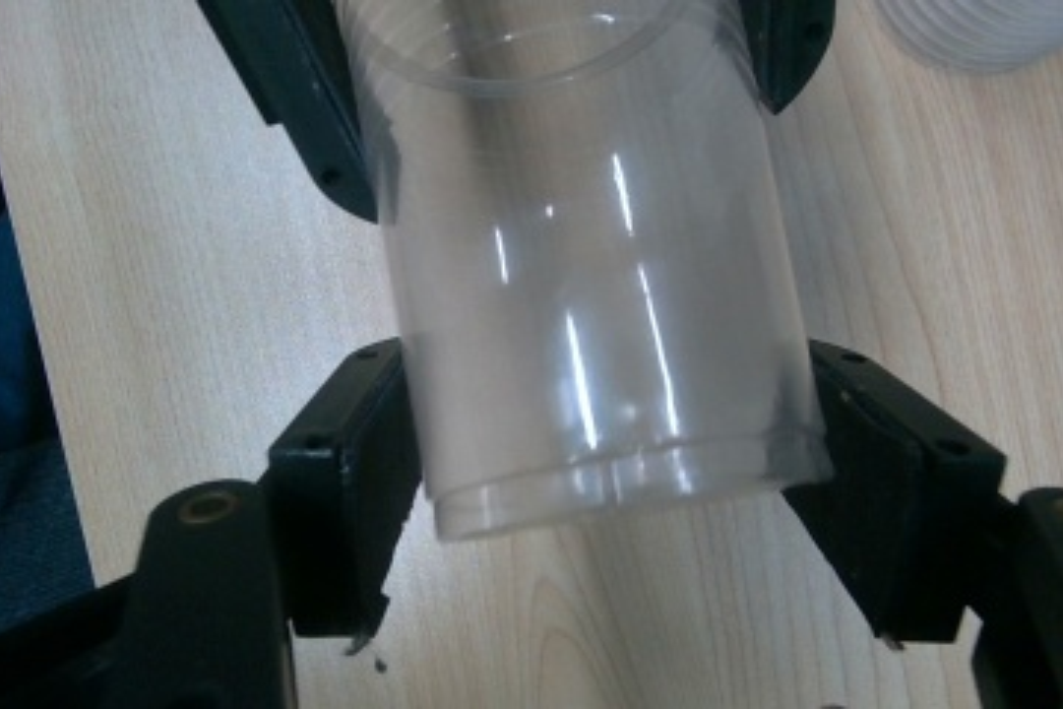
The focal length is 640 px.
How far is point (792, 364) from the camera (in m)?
0.08
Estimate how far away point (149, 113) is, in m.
0.18
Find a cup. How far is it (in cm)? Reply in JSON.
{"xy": [562, 116], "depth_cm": 7.4}
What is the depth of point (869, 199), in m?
0.19
